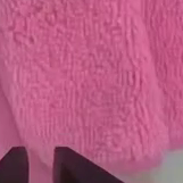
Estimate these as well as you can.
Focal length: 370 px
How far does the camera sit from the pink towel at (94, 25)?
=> The pink towel at (94, 25) sits about 14cm away.
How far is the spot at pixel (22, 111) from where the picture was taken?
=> 14cm, roughly.
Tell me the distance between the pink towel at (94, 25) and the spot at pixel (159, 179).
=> Estimated: 7cm.
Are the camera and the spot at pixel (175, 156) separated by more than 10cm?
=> Yes.
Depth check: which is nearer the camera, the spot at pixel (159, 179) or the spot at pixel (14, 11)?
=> The spot at pixel (14, 11) sits closer.
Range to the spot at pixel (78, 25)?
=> Looks like 14cm.
